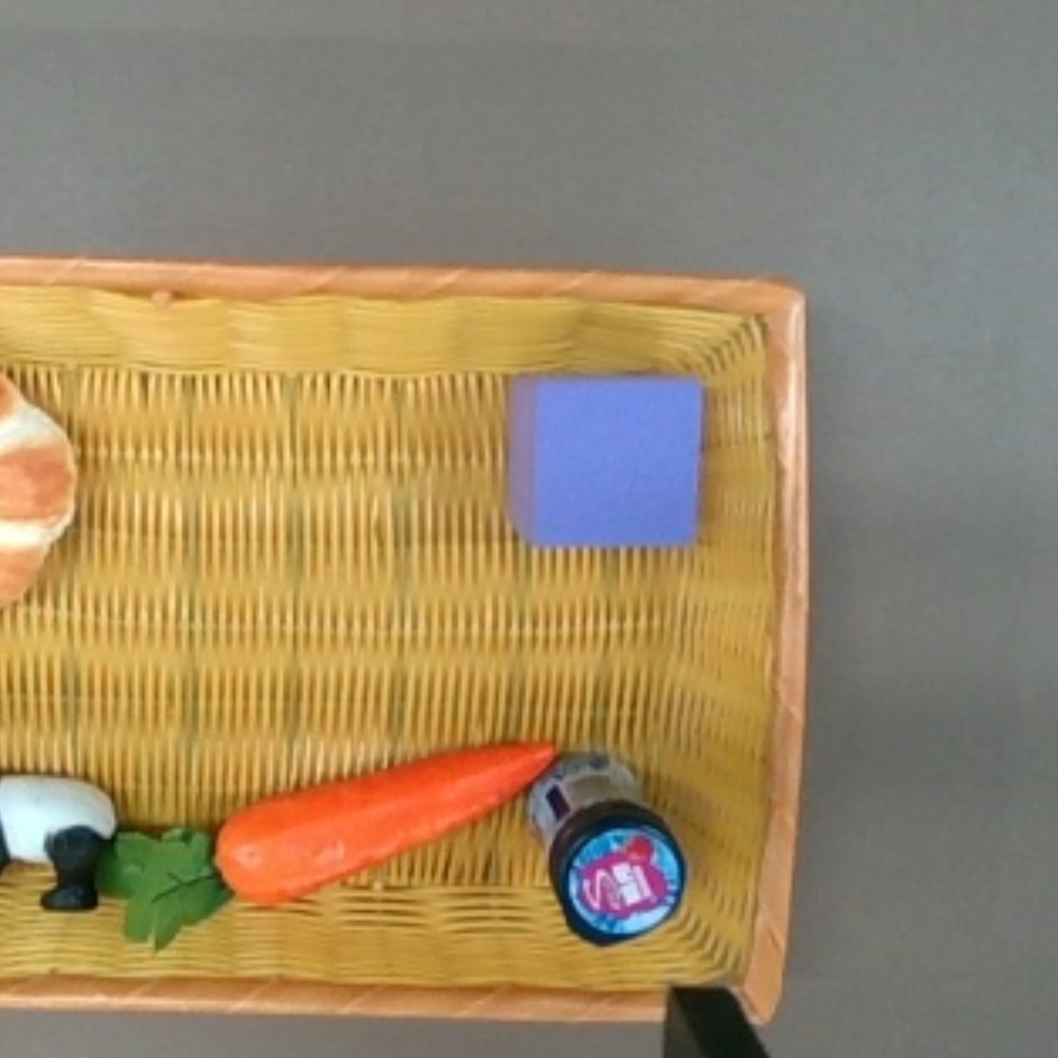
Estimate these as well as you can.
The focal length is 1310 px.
Operator: From the camera's view, the space between the toy panda and the carrot lies on which side of the carrot, left or right?
Robot: Left
Operator: Which direction, right or left in the image, do you nudge the small bottle at column 614, row 874 to move it nearer the carrot?
Robot: Left
Operator: A hand sweeping in sideways from the left side of the frame would come level with which one first, the toy panda or the small bottle at column 614, row 874?
Robot: The toy panda
